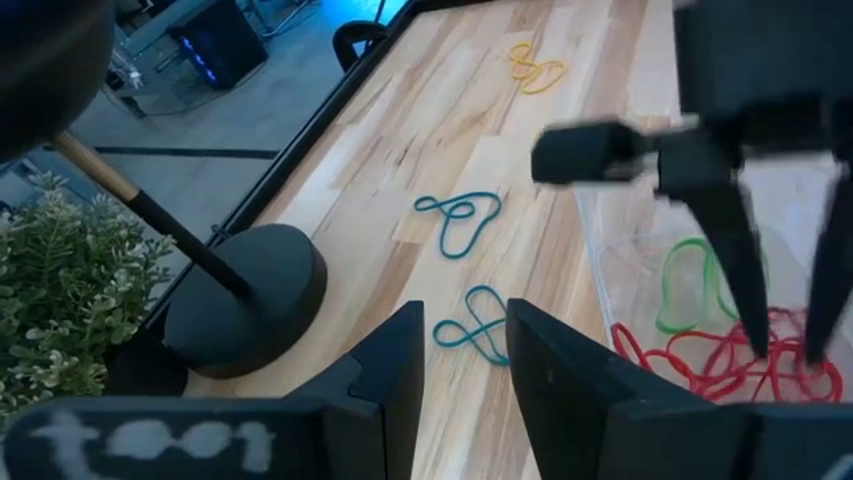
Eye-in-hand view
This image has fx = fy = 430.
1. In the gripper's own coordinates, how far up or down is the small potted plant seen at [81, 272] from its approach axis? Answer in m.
You'd move 0.053 m down.
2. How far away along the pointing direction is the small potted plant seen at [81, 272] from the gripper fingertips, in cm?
Around 14.9 cm forward.
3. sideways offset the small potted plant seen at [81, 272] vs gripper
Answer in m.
Something like 0.229 m to the left.
